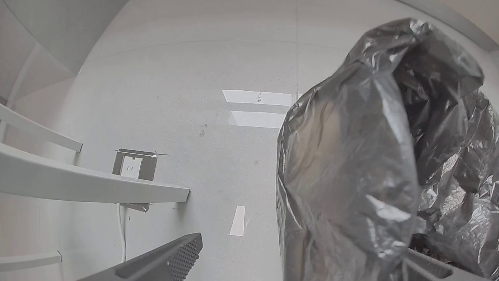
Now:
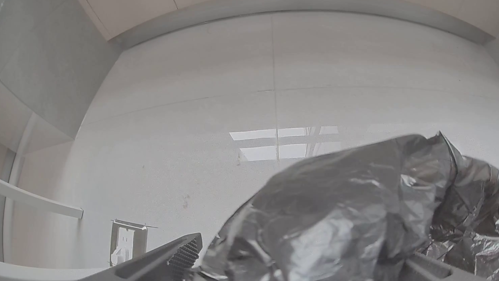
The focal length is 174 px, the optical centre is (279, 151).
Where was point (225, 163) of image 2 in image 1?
[246, 98]
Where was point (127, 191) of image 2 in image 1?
[136, 121]
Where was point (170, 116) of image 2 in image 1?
[190, 52]
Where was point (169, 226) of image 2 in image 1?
[182, 154]
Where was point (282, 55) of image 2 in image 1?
[305, 15]
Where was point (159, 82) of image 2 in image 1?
[178, 22]
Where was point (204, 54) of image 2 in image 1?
[227, 2]
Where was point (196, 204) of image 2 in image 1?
[213, 133]
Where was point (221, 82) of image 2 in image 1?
[245, 28]
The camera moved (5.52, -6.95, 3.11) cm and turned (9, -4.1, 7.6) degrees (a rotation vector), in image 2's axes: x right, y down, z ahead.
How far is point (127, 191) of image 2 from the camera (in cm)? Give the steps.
Same point in image 1: (136, 121)
Lens distortion: too large to triangulate
Estimated depth: about 32.8 cm
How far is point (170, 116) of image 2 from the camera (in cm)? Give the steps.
Same point in image 1: (190, 52)
Lens distortion: too large to triangulate
Estimated depth: about 41.0 cm
